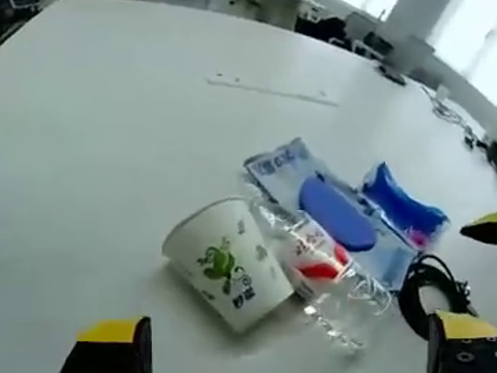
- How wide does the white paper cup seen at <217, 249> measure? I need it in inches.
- Around 3.1 inches
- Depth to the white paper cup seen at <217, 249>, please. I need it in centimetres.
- Around 18.4 centimetres
